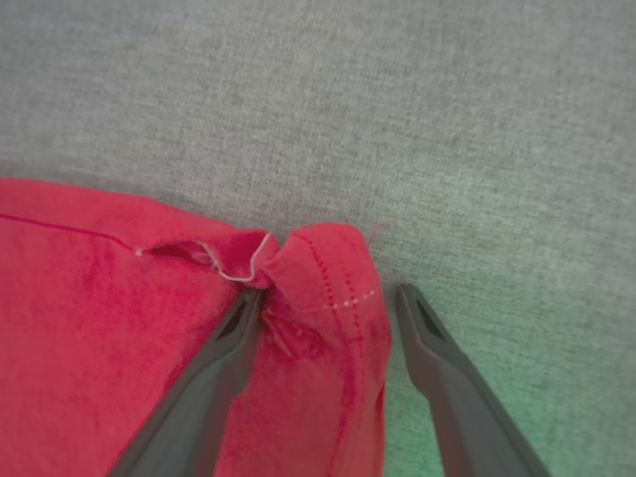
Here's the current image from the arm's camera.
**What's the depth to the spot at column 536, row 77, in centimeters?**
10.0 cm

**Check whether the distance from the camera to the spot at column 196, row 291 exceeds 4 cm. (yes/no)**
Yes

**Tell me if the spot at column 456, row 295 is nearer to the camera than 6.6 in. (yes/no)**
Yes

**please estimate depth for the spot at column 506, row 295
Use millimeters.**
94 mm

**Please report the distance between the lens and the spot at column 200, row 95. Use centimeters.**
10.6 cm

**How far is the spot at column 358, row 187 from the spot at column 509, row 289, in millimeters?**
54 mm

